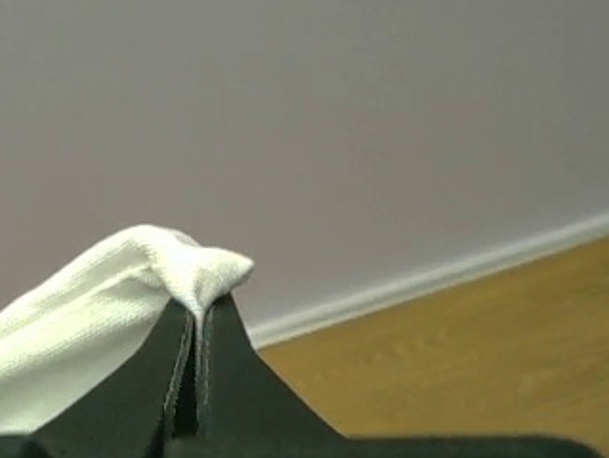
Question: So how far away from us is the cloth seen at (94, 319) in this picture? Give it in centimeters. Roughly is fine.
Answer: around 16 centimeters

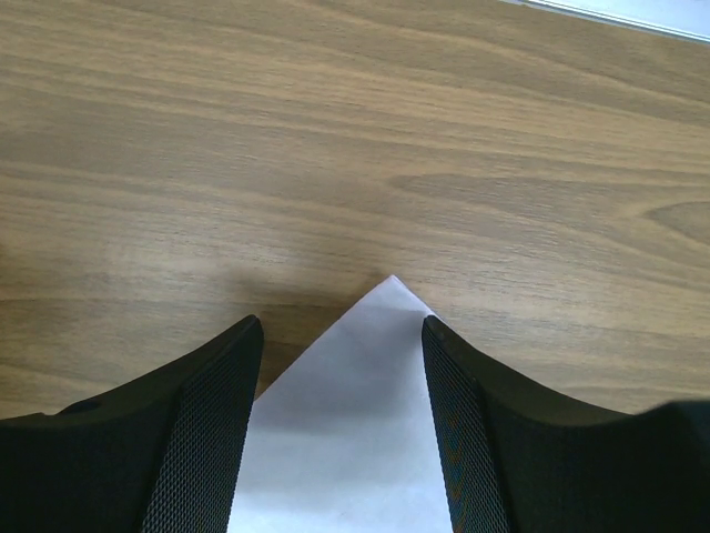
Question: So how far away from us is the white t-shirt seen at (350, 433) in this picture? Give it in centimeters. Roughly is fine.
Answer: around 16 centimeters

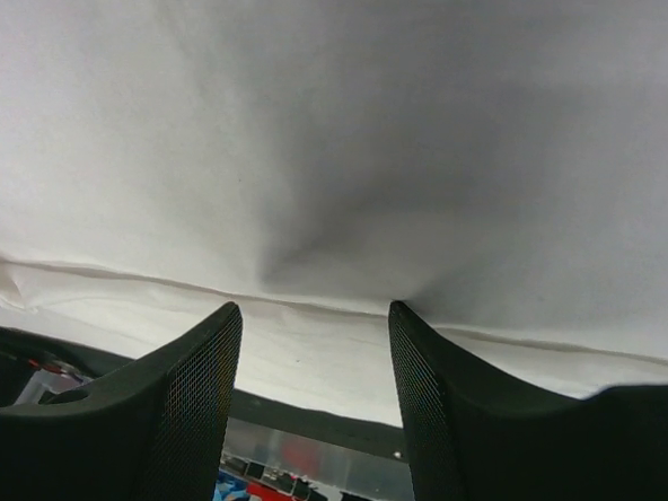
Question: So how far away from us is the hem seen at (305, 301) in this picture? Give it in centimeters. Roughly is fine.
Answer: around 16 centimeters

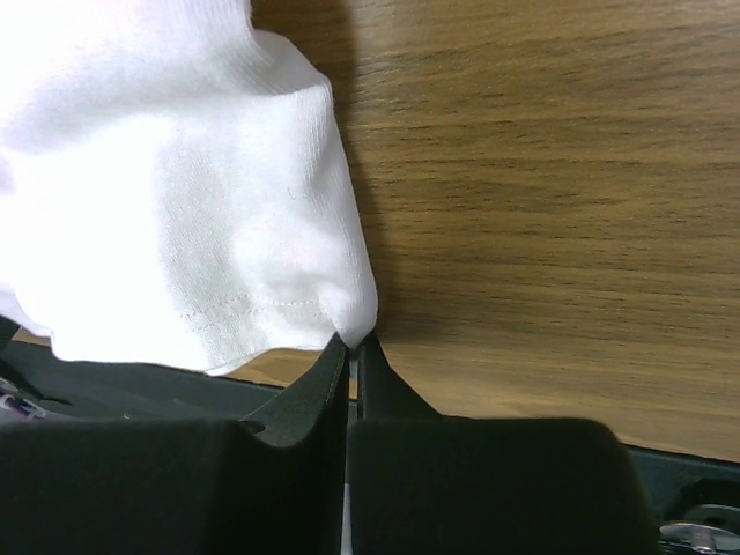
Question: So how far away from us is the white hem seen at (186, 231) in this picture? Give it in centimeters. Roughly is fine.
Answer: around 12 centimeters

